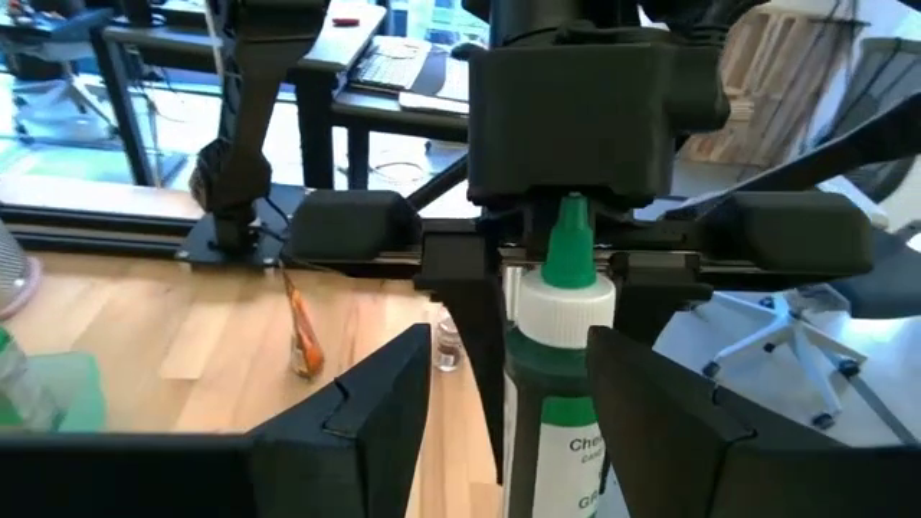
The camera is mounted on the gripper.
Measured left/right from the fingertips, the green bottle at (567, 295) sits 0.018 meters right.
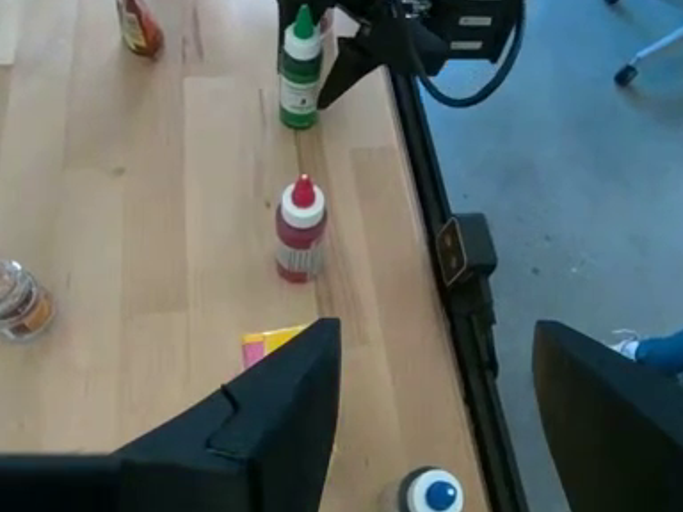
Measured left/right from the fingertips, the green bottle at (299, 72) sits 0.078 meters left.
